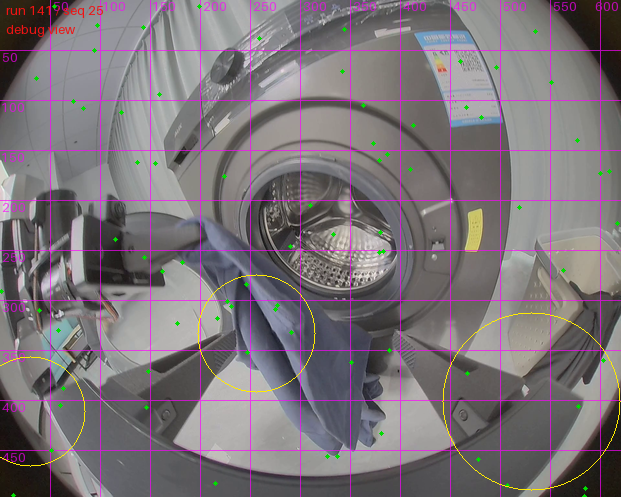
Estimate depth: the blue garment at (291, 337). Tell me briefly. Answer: Depth: 10.9 centimeters.
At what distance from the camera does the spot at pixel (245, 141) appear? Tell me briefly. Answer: The camera is 22.2 centimeters from the spot at pixel (245, 141).
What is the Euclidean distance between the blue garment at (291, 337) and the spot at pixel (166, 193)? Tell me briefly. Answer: Roughly 183.9 centimeters.
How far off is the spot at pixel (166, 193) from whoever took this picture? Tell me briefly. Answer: About 123.2 centimeters.
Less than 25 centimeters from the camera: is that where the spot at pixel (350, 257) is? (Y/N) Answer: N
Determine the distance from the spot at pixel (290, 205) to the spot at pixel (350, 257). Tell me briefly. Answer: 28.3 centimeters
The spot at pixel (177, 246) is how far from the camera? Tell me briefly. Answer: Around 10.3 centimeters.
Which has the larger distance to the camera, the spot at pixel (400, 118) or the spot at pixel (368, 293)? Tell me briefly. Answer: The spot at pixel (368, 293), I'd say.
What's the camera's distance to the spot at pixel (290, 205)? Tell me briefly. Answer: It's roughly 59.6 centimeters from the lens.
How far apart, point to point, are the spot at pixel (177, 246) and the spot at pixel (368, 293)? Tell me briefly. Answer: Around 34.1 centimeters, point to point.
